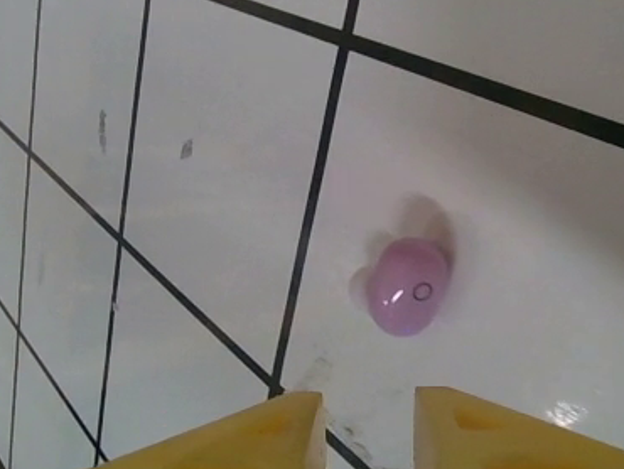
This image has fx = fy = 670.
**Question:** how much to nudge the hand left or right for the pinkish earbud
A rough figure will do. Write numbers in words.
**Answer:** one centimetre right

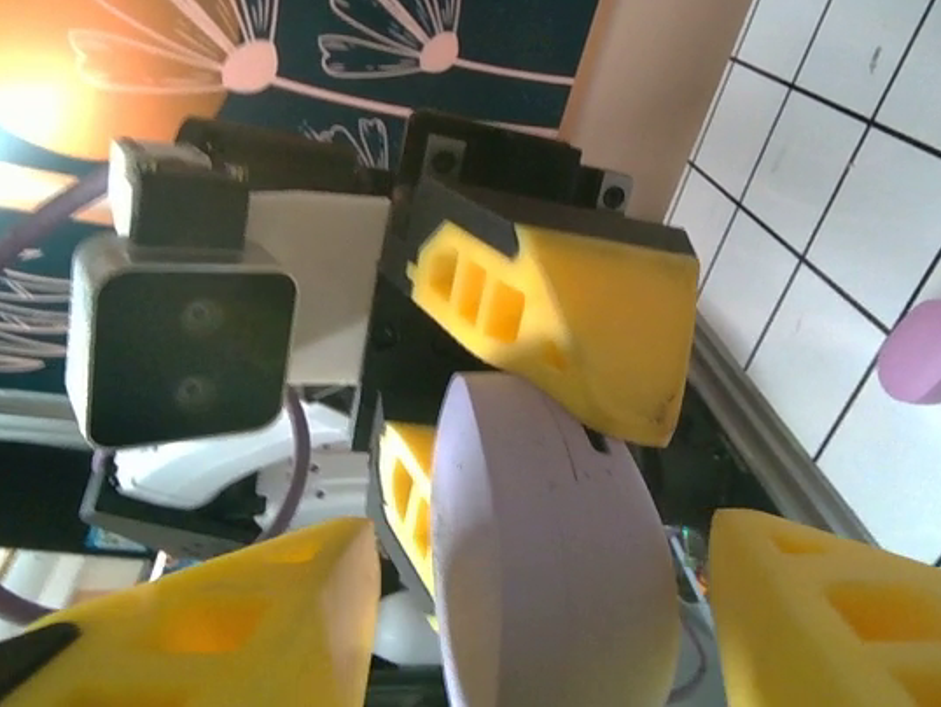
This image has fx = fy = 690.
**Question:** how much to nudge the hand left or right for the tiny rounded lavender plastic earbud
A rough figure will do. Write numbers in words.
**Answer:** twenty centimetres right

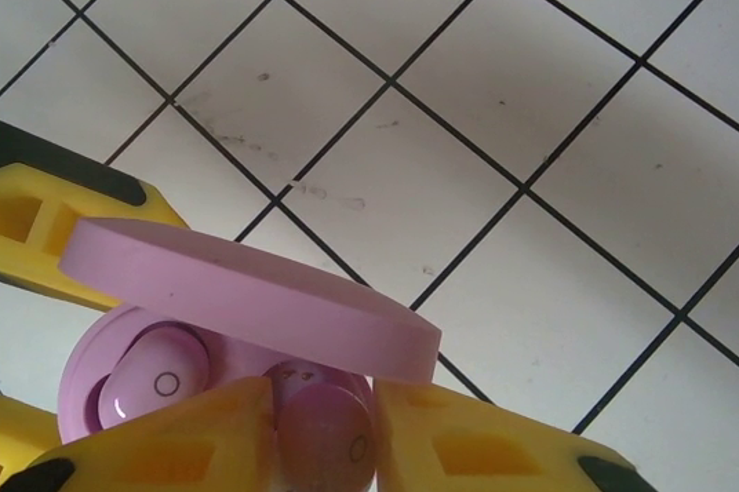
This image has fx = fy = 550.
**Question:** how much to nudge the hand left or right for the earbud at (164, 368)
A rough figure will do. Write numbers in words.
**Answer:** three centimetres left

